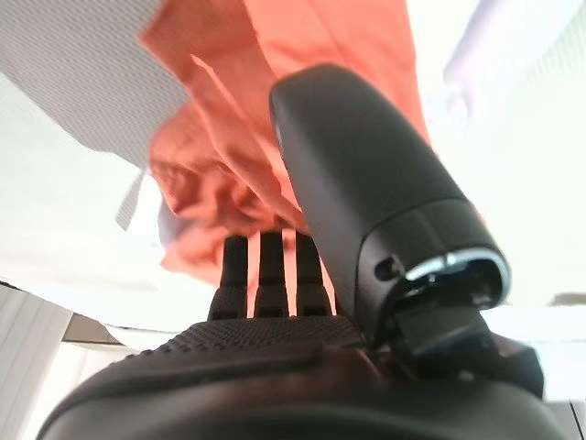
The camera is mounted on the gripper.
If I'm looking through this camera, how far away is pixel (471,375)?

0.05 meters

